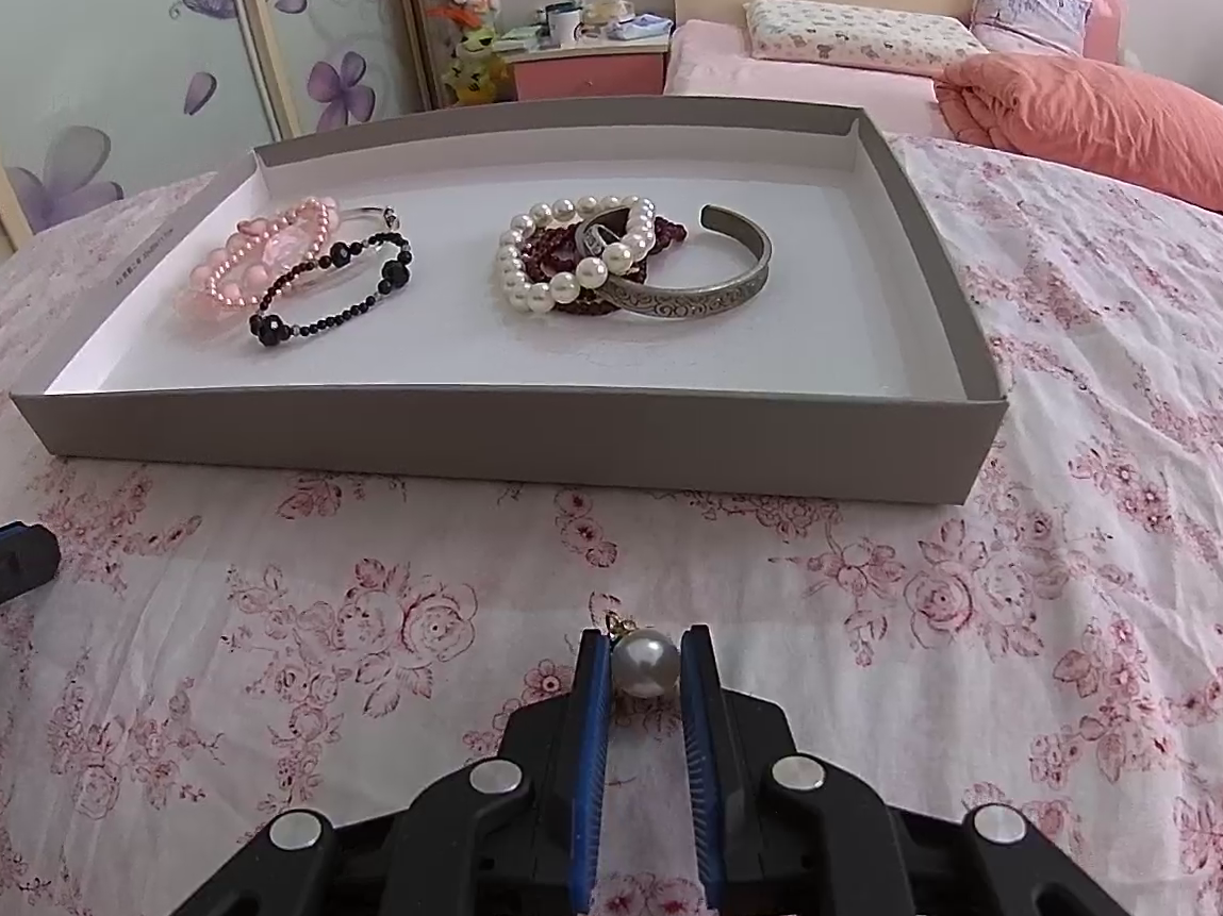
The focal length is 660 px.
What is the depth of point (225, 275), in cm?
22.1
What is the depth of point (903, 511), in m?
0.149
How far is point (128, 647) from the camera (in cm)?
13.1
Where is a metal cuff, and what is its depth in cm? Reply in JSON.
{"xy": [701, 279], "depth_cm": 21.1}
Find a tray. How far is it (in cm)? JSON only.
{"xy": [489, 433], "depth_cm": 14.3}
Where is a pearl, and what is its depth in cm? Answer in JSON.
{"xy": [645, 664], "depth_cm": 11.8}
